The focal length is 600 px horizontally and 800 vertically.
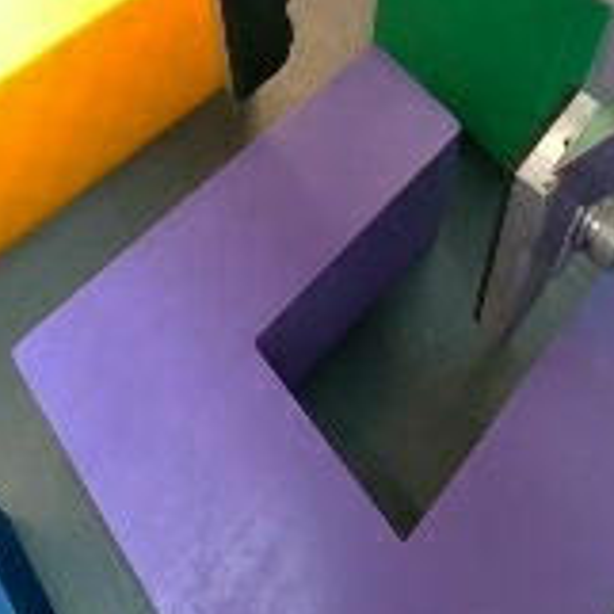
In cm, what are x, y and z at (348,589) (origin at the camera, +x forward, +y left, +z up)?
(9.8, -0.7, -3.5)

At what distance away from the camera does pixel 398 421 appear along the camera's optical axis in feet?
0.465

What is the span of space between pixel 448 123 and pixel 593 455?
0.214ft

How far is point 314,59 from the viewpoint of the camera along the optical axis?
0.192m

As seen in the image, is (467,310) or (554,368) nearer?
(554,368)

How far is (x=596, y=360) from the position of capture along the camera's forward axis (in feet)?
0.377

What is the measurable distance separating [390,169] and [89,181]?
0.087 metres

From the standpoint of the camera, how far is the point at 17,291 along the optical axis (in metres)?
0.156

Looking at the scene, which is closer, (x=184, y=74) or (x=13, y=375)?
(x=13, y=375)

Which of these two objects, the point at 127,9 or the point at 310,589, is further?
the point at 127,9

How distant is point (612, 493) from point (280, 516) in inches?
2.34

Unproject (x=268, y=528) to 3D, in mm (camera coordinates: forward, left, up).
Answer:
(102, 6, -28)

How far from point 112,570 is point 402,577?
65 mm

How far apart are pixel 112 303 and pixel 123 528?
0.034 meters

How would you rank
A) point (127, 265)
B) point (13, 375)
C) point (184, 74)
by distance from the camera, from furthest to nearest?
1. point (184, 74)
2. point (13, 375)
3. point (127, 265)

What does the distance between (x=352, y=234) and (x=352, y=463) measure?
0.040m

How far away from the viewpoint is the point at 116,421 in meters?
0.109

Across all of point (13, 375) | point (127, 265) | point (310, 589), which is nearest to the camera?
point (310, 589)

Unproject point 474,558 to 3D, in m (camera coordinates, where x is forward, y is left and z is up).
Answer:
(0.100, -0.028, -0.032)

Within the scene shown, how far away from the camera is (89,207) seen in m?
0.166

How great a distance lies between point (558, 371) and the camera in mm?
114

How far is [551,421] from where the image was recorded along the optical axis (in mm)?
110

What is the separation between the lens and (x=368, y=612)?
96 mm
